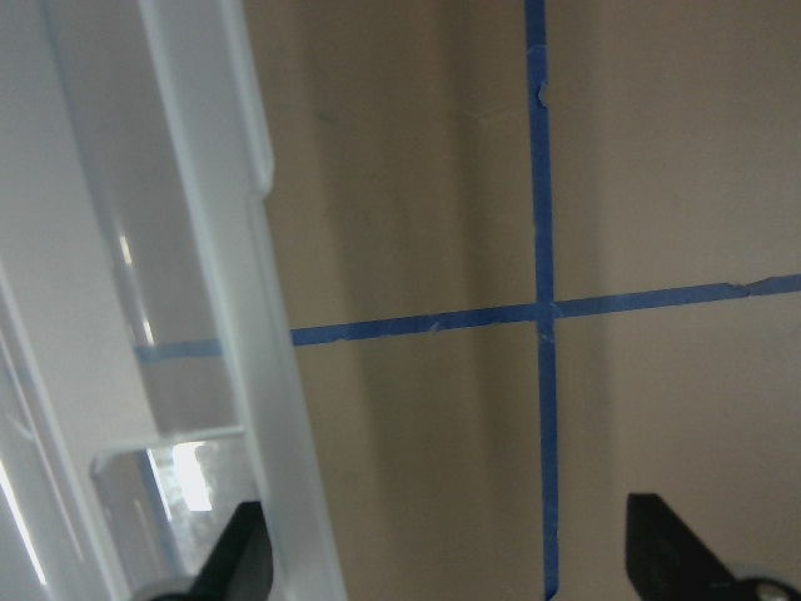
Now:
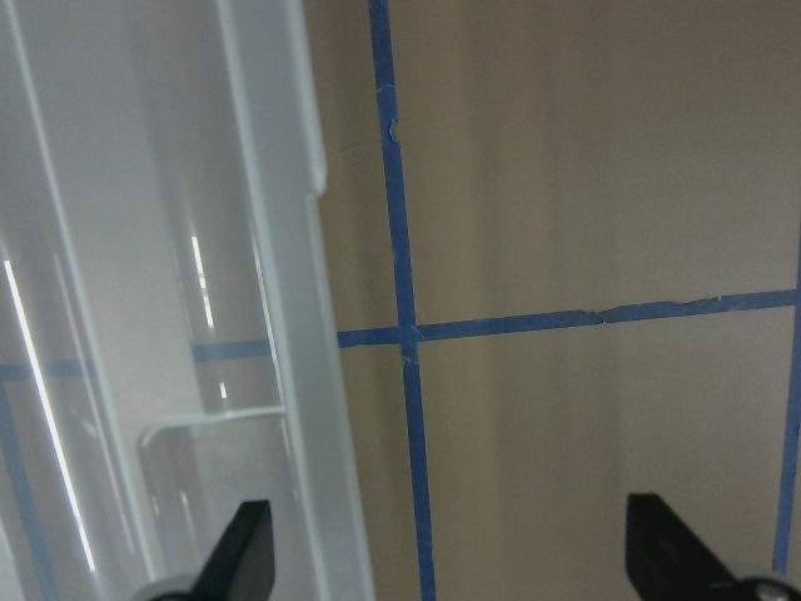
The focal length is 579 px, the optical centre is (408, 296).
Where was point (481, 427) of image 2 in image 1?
[615, 406]
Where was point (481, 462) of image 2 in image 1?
[613, 442]
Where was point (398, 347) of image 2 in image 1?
[535, 324]
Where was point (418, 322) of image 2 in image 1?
[557, 298]
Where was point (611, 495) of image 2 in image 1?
[744, 474]
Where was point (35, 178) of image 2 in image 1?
[165, 151]
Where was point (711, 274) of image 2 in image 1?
out of view
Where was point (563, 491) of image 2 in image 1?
[695, 471]
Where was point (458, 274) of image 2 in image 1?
[601, 247]
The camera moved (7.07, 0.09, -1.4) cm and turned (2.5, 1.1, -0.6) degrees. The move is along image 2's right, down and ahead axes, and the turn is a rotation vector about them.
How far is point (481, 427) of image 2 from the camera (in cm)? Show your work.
Same point in image 1: (615, 406)
Lens distortion: small
Corrected for the turn = (615, 406) rotated by (-2.5, -1.1, 0.6) degrees = (603, 434)
Parallax in x = 603 - 481 = 122 px
Pixels from centre = 603 - 408 = 195 px
Depth = (focal length * move right - pixels from centre * move ahead) / parallax = (579 * 7.07 - 195 * (-1.4)) / 122 = (4093.53 - (-273)) / 122 = 4366.53 / 122 = 35.8 cm
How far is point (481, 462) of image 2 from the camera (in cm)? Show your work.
Same point in image 1: (613, 442)
Lens distortion: small
Corrected for the turn = (613, 442) rotated by (-2.5, -1.1, 0.6) degrees = (601, 470)
Parallax in x = 601 - 481 = 120 px
Pixels from centre = 601 - 408 = 193 px
Depth = (focal length * move right - pixels from centre * move ahead) / parallax = (579 * 7.07 - 193 * (-1.4)) / 120 = (4093.53 - (-270.2)) / 120 = 4363.73 / 120 = 36.4 cm
